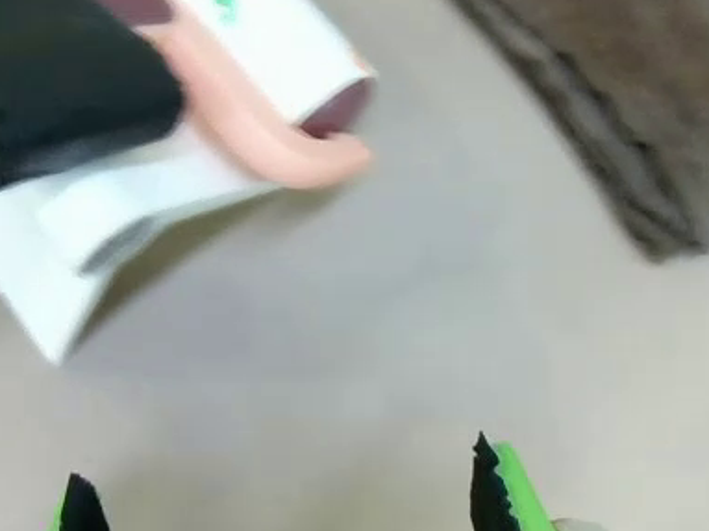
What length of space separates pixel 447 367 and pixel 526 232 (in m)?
0.060

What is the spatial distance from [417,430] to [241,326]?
0.245 feet

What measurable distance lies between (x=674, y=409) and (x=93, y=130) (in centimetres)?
23.9

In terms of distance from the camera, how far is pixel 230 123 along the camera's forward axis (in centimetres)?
17.1

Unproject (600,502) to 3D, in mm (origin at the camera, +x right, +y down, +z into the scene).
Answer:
(100, 92, 243)

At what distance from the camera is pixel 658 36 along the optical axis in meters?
0.260

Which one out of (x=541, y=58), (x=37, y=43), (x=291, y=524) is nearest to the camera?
(x=37, y=43)

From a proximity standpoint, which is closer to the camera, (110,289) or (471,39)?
(110,289)

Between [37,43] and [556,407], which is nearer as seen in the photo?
[37,43]

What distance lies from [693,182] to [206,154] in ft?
0.637

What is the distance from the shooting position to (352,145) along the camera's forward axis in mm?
197

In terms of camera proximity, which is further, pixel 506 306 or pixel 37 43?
pixel 506 306

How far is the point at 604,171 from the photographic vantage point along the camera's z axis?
0.840 feet

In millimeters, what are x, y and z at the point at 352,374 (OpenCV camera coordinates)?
(0, 39, 239)

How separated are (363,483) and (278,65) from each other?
147 millimetres

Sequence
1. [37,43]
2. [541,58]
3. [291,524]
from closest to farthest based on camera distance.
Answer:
[37,43] → [291,524] → [541,58]

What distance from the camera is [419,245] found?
9.76 inches

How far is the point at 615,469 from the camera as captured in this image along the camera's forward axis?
0.245 metres

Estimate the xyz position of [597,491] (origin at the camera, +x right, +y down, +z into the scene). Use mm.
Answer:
(98, 87, 243)

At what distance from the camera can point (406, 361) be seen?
0.793 feet

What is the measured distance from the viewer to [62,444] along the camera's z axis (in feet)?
0.736

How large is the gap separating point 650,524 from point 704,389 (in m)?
0.060

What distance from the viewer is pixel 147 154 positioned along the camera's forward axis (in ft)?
0.509
